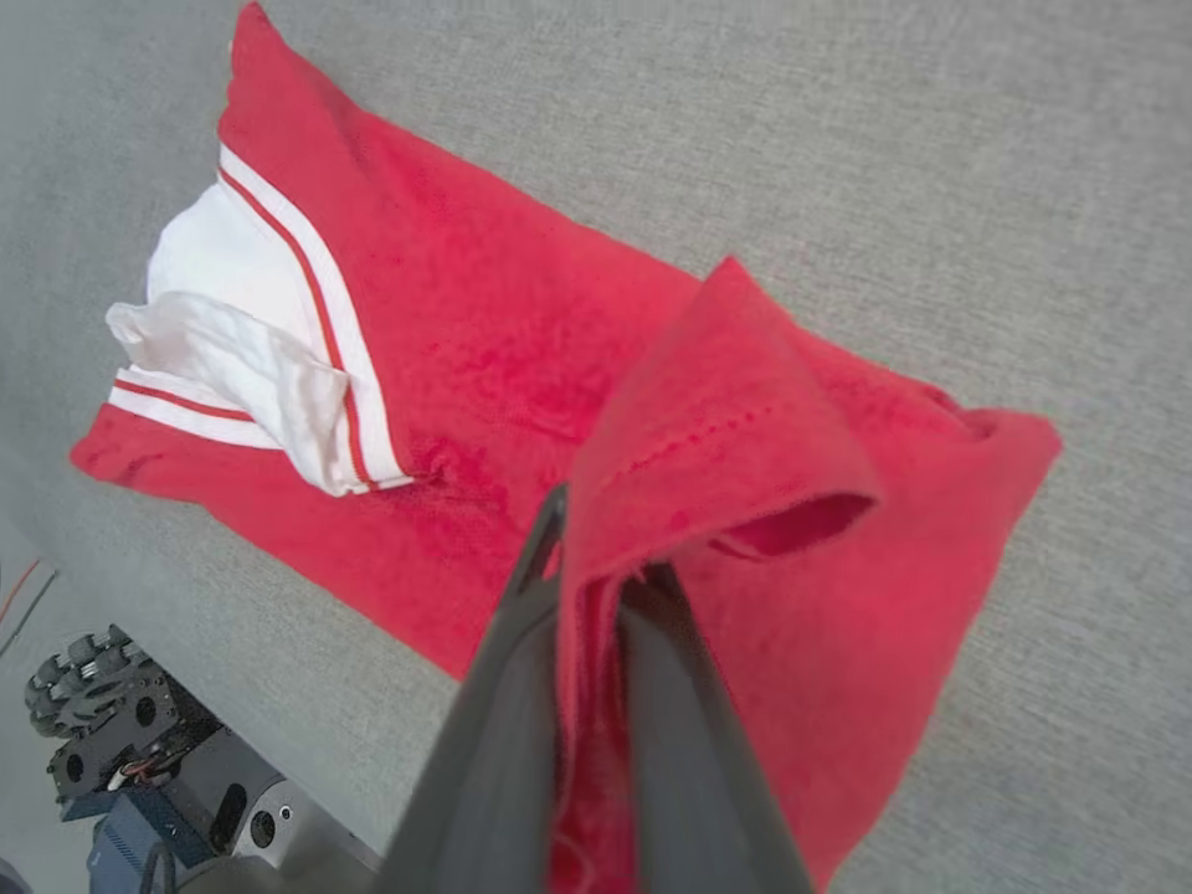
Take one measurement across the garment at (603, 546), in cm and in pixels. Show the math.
True span ≈ 27.5 cm
Edges: (144, 305), (926, 717)
Span in the image = √((926 - 144)² + (717 - 305)²) = 884 px
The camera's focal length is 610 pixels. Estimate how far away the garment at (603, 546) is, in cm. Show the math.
Depth = focal length · true span / span in the image = 610 · 27.5 / 884 = 19.0 cm
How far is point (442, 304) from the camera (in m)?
0.198
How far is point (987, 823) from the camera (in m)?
0.148
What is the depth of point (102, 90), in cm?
29.9
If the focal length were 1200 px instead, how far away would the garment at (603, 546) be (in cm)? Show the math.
Depth = focal length · true span / span in the image = 1200 · 27.5 / 884 = 37.3 cm
